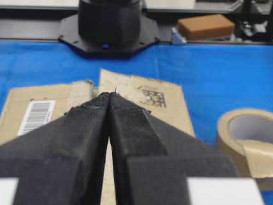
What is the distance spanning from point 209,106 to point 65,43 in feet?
1.037

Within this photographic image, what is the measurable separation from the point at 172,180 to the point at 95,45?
2.325ft

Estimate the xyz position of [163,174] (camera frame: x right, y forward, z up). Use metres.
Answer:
(0.005, 0.070, -0.012)

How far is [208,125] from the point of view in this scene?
0.604 metres

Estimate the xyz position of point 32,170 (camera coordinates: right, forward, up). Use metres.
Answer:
(-0.018, 0.068, -0.012)

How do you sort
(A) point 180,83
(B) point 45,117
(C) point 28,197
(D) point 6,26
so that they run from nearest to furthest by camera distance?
(C) point 28,197
(B) point 45,117
(A) point 180,83
(D) point 6,26

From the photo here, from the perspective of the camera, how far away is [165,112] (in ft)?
1.423

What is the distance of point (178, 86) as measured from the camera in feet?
1.576

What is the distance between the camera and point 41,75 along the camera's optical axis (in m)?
0.687

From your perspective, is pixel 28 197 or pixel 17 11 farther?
pixel 17 11

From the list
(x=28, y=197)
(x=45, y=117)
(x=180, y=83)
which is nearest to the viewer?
(x=28, y=197)

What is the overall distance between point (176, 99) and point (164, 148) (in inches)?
14.92

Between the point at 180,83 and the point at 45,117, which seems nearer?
the point at 45,117

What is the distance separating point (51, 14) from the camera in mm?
917

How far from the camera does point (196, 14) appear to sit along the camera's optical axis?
0.907 metres

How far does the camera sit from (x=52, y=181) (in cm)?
6.6

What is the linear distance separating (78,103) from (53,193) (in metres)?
0.375

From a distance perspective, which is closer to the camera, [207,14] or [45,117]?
[45,117]

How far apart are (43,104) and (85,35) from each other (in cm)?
37.2

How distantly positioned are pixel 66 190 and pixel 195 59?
27.72 inches

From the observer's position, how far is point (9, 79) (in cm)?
67.2

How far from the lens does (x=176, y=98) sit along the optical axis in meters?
0.458

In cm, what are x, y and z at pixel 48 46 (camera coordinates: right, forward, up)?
(-17.2, 77.9, 11.1)
